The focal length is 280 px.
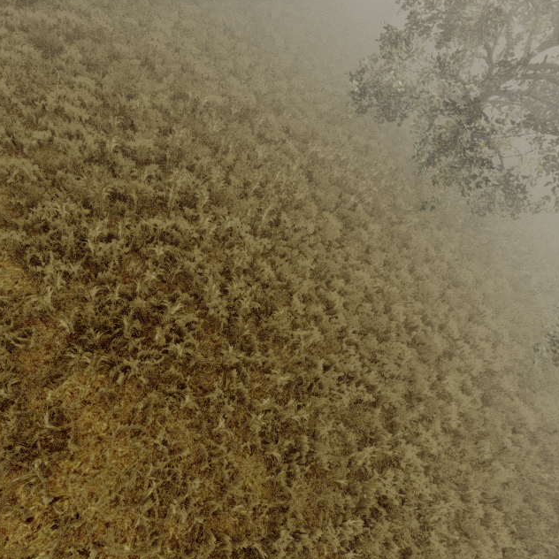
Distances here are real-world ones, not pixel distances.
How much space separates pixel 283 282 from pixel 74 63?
7946 millimetres

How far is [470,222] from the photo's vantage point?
1466cm

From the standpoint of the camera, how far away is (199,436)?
14.5ft

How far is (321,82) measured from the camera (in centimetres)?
1678

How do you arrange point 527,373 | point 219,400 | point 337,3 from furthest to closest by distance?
point 337,3 > point 527,373 > point 219,400

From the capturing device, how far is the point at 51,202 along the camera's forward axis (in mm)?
5479

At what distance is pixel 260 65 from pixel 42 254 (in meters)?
13.6

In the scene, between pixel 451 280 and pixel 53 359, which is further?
pixel 451 280

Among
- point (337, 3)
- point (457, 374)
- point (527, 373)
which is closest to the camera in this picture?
point (457, 374)

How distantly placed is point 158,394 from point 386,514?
4.45m

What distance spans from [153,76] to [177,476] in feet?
37.7

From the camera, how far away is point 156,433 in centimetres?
444

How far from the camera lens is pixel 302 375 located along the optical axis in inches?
218

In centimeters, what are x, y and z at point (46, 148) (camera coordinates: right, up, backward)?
(-525, 296, -634)

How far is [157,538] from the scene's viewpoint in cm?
368

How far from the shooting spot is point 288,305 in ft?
23.1

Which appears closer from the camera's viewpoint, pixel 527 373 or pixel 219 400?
pixel 219 400

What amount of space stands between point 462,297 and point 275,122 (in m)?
9.40

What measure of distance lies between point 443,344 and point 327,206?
18.7 ft

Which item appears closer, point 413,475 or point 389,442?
point 413,475

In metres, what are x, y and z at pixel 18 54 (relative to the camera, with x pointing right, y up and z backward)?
(-6.33, 5.46, -6.81)

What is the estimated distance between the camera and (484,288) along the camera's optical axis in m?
11.4

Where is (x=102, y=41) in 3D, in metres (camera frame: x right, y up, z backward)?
(-5.63, 7.57, -8.94)
